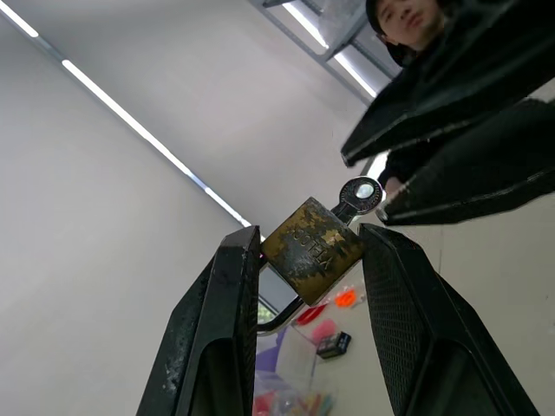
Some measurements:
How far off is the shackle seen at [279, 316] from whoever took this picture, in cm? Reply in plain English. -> The camera is separated from the shackle seen at [279, 316] by 11 cm.
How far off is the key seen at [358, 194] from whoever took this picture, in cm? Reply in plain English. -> The camera is separated from the key seen at [358, 194] by 11 cm.
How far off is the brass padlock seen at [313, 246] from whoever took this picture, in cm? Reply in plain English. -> The camera is separated from the brass padlock seen at [313, 246] by 10 cm.
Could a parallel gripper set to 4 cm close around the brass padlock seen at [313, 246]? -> yes
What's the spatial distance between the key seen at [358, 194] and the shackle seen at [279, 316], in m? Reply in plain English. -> distance from the key seen at [358, 194] to the shackle seen at [279, 316] is roughly 0.05 m
